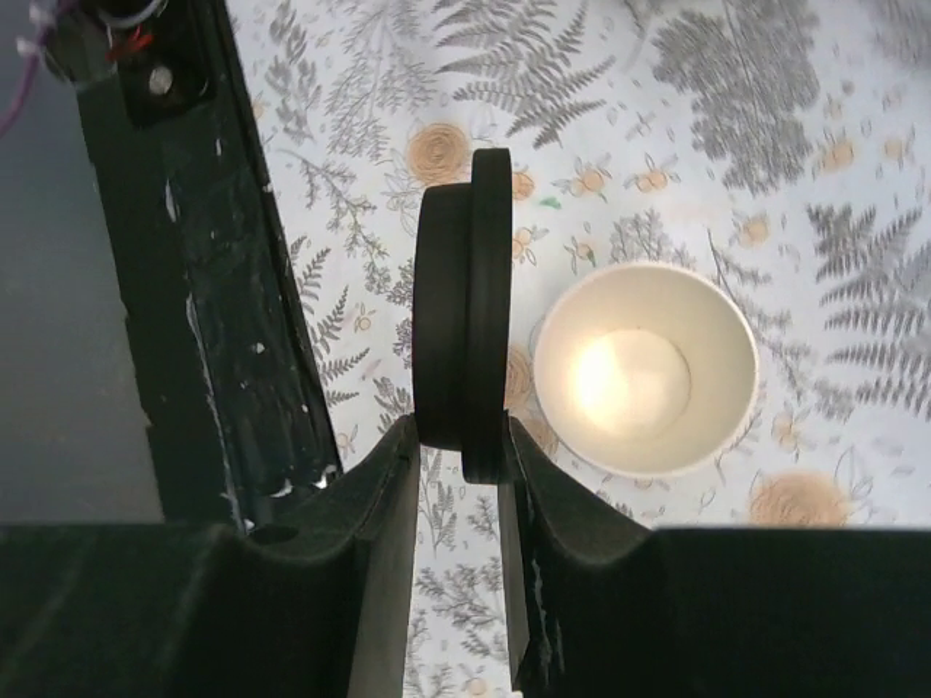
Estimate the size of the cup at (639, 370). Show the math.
Actual size ≈ 8.6 cm
Endpoints: (534, 370), (758, 370)
Size in pixels = 758 - 534 = 224 px
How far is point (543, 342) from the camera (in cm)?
23.9
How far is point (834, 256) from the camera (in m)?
0.30
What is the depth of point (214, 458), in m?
0.37
